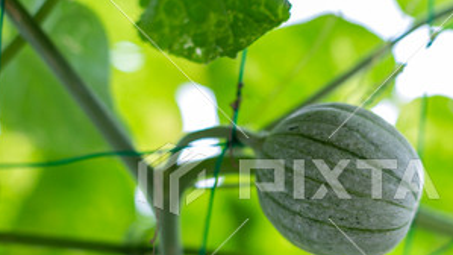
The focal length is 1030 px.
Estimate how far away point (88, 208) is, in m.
0.59
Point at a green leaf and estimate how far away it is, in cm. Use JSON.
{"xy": [43, 90], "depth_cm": 54.8}
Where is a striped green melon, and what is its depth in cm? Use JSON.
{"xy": [337, 211], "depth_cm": 41.4}
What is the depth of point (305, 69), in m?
0.58
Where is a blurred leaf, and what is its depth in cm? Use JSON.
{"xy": [300, 69], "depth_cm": 58.0}
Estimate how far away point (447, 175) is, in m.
0.61
